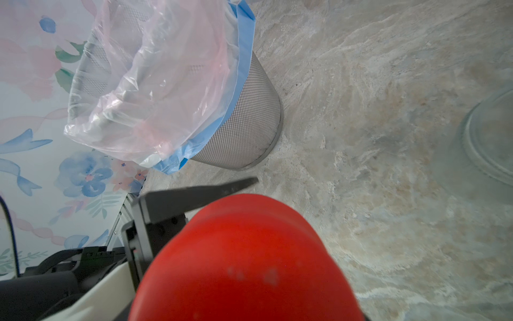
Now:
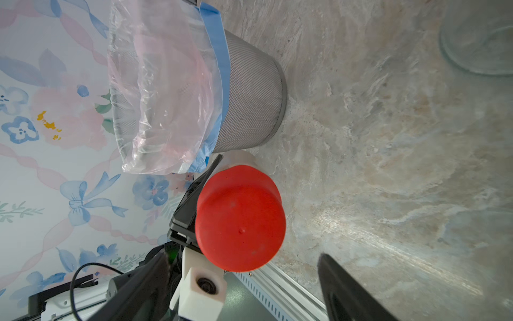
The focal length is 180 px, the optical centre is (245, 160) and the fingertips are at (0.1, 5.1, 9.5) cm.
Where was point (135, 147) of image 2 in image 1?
[100, 108]
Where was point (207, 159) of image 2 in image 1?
[183, 162]
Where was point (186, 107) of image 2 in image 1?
[187, 90]
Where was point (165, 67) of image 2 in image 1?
[188, 29]
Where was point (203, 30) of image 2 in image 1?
[235, 27]
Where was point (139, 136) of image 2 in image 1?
[114, 95]
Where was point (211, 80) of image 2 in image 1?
[226, 77]
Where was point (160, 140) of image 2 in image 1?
[139, 113]
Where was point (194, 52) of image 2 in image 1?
[220, 38]
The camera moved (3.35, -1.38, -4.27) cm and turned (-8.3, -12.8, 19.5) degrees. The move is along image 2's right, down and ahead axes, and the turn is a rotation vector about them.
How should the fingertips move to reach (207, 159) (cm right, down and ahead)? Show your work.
In image 1: (183, 162)
Lens distortion: small
With the camera's turn undone = (183, 162) rotated by (8.3, 12.8, -19.5) degrees = (224, 150)
Disparity in x = 224 - 207 = 17 px
Pixels from centre = 224 - 245 = -21 px
Depth = (focal length * move right - pixels from centre * move ahead) / disparity = (180 * 3.35 - (-21) * (-4.27)) / 17 = (603 - 89.67) / 17 = 513.33 / 17 = 30.2 cm
Right of the camera = (x - centre x) * depth / focal length = (207 - 245) * 30.2 / 180 = -6.4 cm
Down from the camera = (y - centre y) * depth / focal length = (159 - 160) * 30.2 / 180 = -0.2 cm
Offset = (right, down, depth) - fingertips = (-6.4, -0.2, 30.2) - (0.1, 5.1, 9.5) = (-6.5, -5.3, 20.7) cm
Would closing now pinch that exact spot? no
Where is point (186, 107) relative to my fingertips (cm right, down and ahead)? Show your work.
In image 1: (187, 90)
Lens distortion: small
With the camera's turn undone = (187, 90) rotated by (8.3, 12.8, -19.5) degrees = (202, 81)
Disparity in y = 81 - 107 = -26 px
Pixels from centre = 81 - 160 = -79 px
Depth = (focal length * move down - pixels from centre * move ahead) / disparity = (180 * (-1.38) - (-79) * (-4.27)) / (-26) = (-248.4 - 337.33) / (-26) = -585.73 / (-26) = 22.5 cm
Right of the camera: about -7.4 cm
Down from the camera: about -6.2 cm
Offset = (right, down, depth) - fingertips = (-7.4, -6.2, 22.5) - (0.1, 5.1, 9.5) = (-7.5, -11.3, 13.0) cm
Would closing now pinch that exact spot? no
